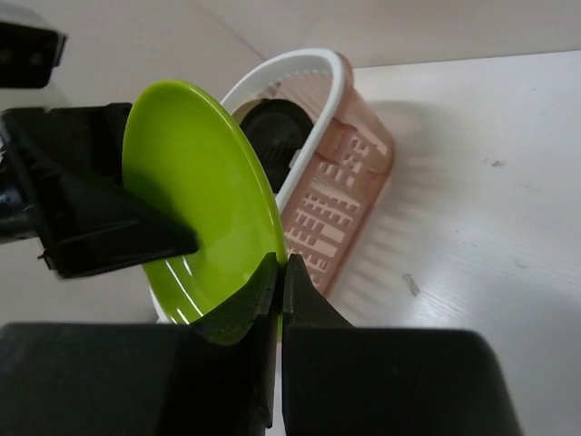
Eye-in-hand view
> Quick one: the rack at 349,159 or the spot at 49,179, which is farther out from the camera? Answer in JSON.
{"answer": "rack at 349,159"}
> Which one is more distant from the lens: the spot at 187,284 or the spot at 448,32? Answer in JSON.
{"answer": "spot at 448,32"}
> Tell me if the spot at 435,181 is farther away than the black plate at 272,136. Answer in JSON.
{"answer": false}
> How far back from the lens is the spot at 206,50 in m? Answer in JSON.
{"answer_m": 0.759}
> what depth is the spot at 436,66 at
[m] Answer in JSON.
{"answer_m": 0.521}
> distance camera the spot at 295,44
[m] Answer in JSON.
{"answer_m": 0.693}
